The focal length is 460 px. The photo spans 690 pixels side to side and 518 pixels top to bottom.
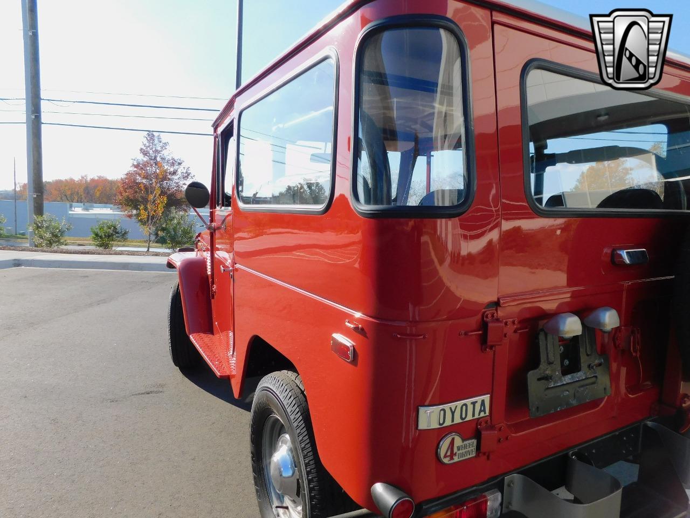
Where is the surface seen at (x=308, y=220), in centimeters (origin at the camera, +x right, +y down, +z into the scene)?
(-15, -16, 192)

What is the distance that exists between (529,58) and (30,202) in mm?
17704

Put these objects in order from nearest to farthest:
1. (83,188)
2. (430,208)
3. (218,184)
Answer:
(430,208)
(218,184)
(83,188)

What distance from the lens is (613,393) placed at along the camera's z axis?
2.07 m

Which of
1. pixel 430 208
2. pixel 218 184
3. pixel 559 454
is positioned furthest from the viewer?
pixel 218 184

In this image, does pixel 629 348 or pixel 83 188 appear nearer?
pixel 629 348

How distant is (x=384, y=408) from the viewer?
4.93ft

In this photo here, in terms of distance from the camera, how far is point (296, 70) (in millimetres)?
2104

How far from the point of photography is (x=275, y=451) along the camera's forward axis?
2.32 metres

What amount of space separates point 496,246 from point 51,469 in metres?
3.10

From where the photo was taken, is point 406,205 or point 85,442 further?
point 85,442

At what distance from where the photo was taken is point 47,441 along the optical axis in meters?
3.30

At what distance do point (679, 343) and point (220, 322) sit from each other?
2.91 m

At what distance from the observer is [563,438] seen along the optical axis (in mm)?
1921

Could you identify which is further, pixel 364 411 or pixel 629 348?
pixel 629 348

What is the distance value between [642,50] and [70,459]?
13.4 ft

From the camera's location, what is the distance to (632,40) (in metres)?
2.13

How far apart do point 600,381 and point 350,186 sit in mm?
1360

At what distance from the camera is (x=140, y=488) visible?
2.79 metres

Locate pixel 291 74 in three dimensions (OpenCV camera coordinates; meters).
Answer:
(-0.25, -0.87, 2.16)

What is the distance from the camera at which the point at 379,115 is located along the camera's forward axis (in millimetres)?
1571

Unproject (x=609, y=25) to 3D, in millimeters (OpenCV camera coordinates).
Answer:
(1188, -1046, 2059)

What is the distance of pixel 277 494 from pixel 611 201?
7.03ft
